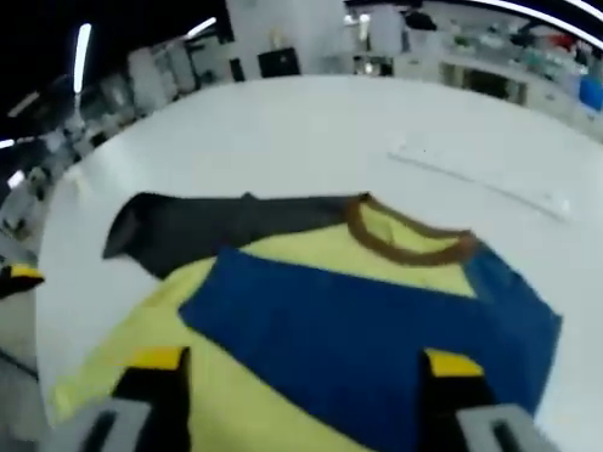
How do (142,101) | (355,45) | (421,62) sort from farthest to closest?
1. (142,101)
2. (355,45)
3. (421,62)

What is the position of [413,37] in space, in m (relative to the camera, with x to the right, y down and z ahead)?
(0.961, -1.632, 1.594)

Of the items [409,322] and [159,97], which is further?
[159,97]

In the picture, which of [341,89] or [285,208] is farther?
[341,89]

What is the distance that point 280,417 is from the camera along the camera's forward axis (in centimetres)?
13.0

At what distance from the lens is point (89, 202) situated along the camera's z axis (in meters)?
0.48

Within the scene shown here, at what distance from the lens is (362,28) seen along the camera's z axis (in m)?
1.87

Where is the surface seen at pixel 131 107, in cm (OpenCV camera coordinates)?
(-348.9, -249.4, 402.7)

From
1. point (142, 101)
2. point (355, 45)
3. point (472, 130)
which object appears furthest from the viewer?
point (142, 101)

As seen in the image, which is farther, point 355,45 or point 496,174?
point 355,45

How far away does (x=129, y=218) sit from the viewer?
0.32 meters

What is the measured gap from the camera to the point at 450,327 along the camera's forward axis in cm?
15.0

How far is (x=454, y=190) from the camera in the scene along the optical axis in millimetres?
272

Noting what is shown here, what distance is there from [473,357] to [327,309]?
115 millimetres

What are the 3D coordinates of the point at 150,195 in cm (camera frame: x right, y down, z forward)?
(-23.8, -5.1, 35.2)

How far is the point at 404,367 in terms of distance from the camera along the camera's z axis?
0.453ft

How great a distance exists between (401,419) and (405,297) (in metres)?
0.09

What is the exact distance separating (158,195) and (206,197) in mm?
90

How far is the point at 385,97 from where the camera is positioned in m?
0.60

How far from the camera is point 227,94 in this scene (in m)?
1.08

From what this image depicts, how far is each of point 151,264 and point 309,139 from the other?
330 millimetres

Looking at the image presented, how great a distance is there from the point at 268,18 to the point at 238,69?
87.6cm

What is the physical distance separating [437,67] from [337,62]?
1.20 metres
